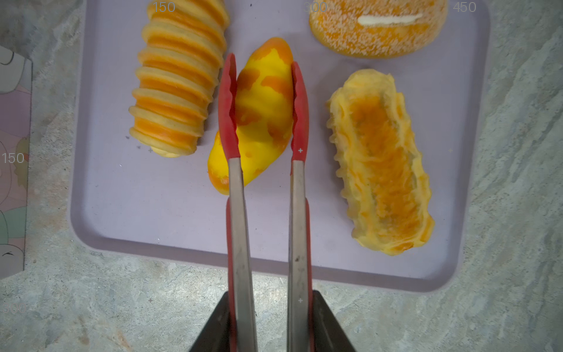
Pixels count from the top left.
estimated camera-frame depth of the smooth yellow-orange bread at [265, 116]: 138 mm
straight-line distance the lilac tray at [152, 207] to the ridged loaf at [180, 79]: 119 mm
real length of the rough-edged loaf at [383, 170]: 143 mm
